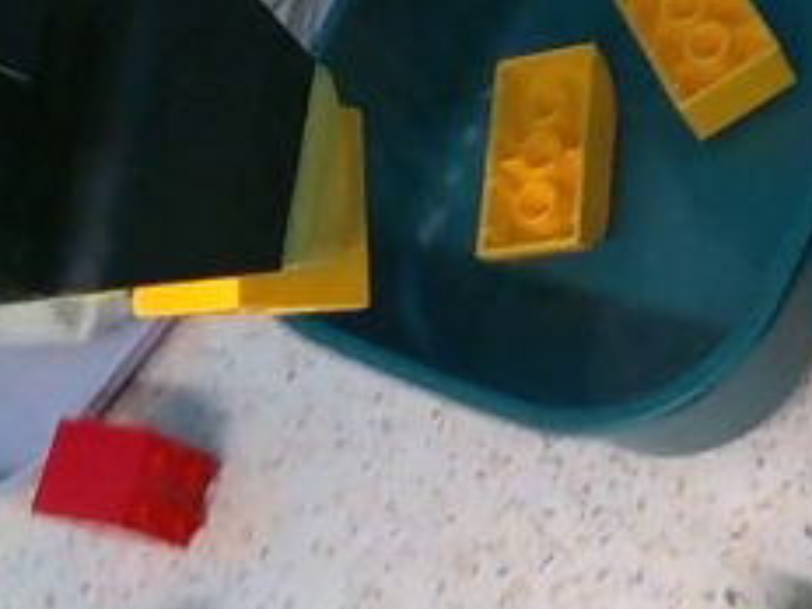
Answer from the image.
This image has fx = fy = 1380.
The maximum extent of the red lego is roughly 49 millimeters.
The estimated depth of the red lego from the camera is 407 millimeters.
The real width of the red lego is roughly 30 millimeters.
